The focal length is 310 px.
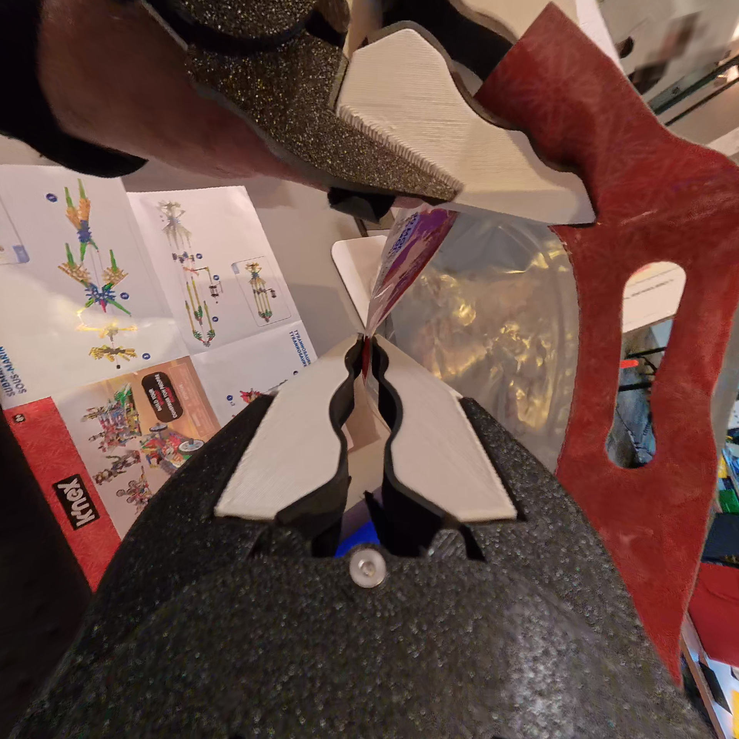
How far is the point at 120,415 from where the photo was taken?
306mm

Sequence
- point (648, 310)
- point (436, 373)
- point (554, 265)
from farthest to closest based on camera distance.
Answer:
point (648, 310) → point (436, 373) → point (554, 265)

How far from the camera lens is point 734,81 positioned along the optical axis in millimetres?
3322

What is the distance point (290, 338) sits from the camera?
427 mm

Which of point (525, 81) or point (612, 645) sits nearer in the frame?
point (612, 645)

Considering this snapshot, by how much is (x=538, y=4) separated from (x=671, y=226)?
7.4 centimetres

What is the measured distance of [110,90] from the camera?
0.097 metres

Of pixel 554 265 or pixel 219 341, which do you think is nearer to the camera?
pixel 554 265

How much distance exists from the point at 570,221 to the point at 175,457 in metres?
0.378

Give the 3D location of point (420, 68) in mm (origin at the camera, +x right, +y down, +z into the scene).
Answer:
(13, -77, 80)

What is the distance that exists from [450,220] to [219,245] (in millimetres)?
374

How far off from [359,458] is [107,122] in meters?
0.424

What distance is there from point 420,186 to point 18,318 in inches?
15.01

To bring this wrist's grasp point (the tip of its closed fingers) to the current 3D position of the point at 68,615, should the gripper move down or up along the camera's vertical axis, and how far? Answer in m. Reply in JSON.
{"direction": "down", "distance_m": 0.210}

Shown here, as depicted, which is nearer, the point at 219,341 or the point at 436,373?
the point at 436,373

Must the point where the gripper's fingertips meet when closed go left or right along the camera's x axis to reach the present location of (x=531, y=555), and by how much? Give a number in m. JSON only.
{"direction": "right", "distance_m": 0.029}

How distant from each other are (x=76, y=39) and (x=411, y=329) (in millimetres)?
200

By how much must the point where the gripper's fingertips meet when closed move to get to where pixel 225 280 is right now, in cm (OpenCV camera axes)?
(-18.6, -10.1, 24.7)

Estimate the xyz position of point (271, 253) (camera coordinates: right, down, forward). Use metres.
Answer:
(-0.135, -0.160, 0.430)

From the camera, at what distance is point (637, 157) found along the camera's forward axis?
92mm

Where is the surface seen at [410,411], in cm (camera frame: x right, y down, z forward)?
(1.2, 1.2, 9.0)

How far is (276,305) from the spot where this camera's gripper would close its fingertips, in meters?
0.312

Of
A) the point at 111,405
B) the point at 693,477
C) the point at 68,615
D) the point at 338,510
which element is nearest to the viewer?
the point at 338,510

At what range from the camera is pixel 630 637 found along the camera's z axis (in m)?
0.047

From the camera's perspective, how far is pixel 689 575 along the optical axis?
9.6 cm

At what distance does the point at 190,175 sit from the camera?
0.406m

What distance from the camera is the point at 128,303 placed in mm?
330
